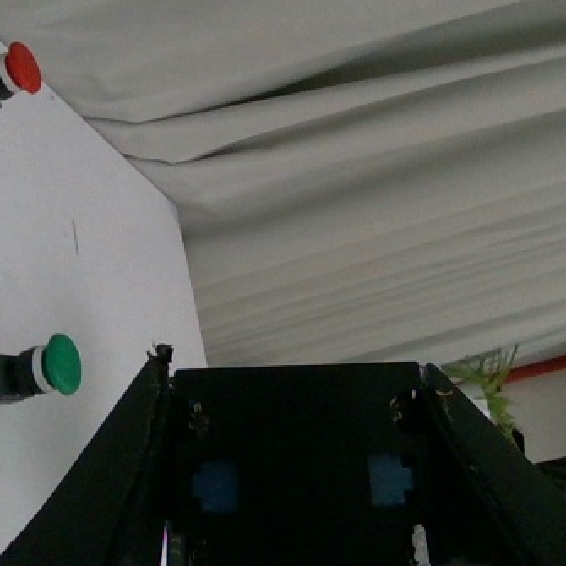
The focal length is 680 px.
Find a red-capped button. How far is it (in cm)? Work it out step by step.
Location: (22, 66)
Edge pixels: (10, 43), (35, 92)
Apparent size = sqrt((35 - 10)^2 + (92 - 43)^2) = 55 px
Physical size: about 3.7 cm
Depth = focal length * physical size / apparent size = 680 * 3.7 / 55 = 45.7 cm
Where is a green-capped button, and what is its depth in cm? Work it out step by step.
Location: (59, 357)
Edge pixels: (54, 334), (69, 395)
Apparent size = sqrt((69 - 54)^2 + (395 - 334)^2) = 63 px
Physical size: about 3.8 cm
Depth = focal length * physical size / apparent size = 680 * 3.8 / 63 = 41.0 cm
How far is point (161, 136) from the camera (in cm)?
79.8
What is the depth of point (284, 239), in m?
1.077
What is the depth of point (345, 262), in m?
1.206
